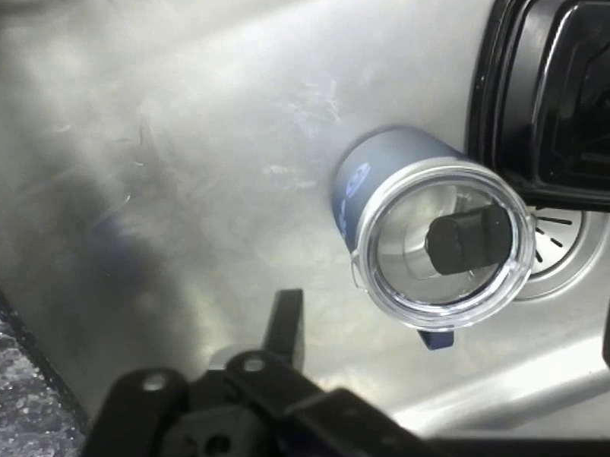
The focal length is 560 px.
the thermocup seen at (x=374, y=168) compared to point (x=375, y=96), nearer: The thermocup seen at (x=374, y=168).
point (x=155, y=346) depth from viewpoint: 39.1 cm.
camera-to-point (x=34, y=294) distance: 27.5 cm.
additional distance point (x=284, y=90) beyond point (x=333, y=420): 26.6 cm.
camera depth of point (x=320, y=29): 34.5 cm.
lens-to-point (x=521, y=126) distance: 33.2 cm.
